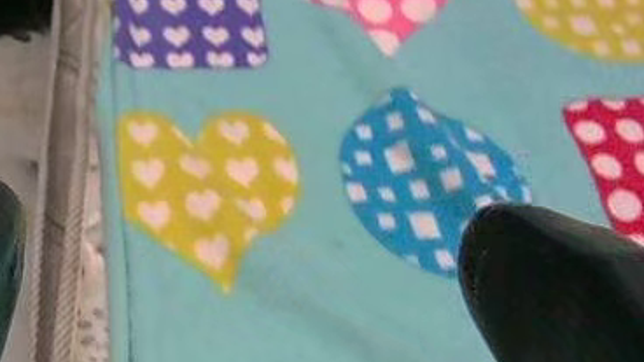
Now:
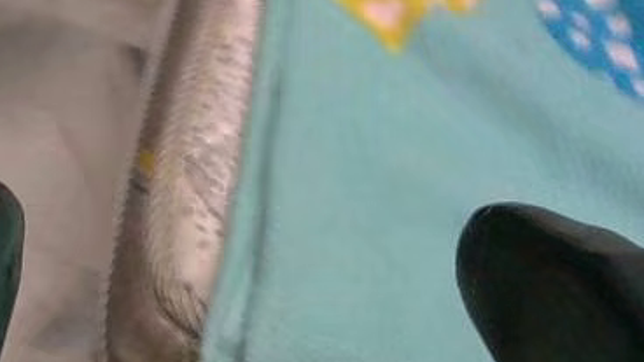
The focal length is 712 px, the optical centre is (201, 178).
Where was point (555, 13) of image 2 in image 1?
[363, 196]
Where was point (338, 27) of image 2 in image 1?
[176, 280]
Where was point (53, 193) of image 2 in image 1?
out of view
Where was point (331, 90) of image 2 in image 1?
[178, 356]
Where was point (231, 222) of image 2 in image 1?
out of view
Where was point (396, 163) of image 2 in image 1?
out of view
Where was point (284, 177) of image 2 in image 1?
out of view
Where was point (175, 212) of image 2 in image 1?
out of view
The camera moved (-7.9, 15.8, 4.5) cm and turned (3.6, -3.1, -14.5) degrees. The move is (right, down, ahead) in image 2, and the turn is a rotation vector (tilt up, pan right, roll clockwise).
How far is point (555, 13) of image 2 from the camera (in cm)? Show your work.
Same point in image 1: (363, 196)
Lens distortion: small
Corrected for the turn = (363, 196) rotated by (-3.6, 3.1, 14.5) degrees = (389, 287)
Shift in y = 287 - 13 = 274 px
Pixels from centre = 287 - 178 = 109 px
Depth = (focal length * move down - pixels from centre * move ahead) / shift = (712 * 15.8 - 109 * 4.5) / 274 = (11249.6 - 490.5) / 274 = 10759.1 / 274 = 39.3 cm
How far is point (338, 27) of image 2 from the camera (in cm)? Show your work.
Same point in image 1: (176, 280)
Lens distortion: small
Corrected for the turn = (176, 280) rotated by (-3.6, 3.1, 14.5) degrees = (183, 321)
Shift in y = 321 - 27 = 294 px
Pixels from centre = 321 - 178 = 143 px
Depth = (focal length * move down - pixels from centre * move ahead) / shift = (712 * 15.8 - 143 * 4.5) / 294 = (11249.6 - 643.5) / 294 = 10606.1 / 294 = 36.1 cm
